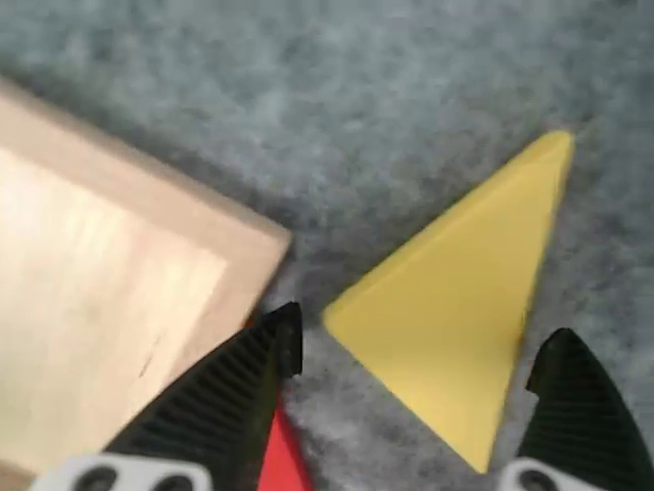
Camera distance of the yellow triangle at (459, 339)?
119 mm

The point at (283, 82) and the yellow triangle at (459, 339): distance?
76 mm

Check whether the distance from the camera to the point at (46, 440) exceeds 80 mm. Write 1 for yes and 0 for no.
1

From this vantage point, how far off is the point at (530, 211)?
106 mm

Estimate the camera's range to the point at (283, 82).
103 mm

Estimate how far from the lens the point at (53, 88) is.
104 mm

